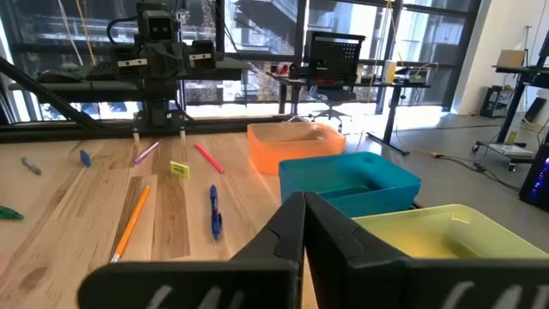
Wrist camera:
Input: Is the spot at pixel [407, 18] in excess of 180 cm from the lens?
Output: yes
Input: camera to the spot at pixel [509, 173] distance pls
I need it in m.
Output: 2.819 m
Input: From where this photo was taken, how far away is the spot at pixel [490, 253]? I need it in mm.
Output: 310 mm
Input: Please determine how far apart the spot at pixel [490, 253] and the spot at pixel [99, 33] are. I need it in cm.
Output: 369.5 cm
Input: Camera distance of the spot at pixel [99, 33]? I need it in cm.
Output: 295.0 cm
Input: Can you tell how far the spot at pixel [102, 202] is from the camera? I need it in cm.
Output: 41.4 cm
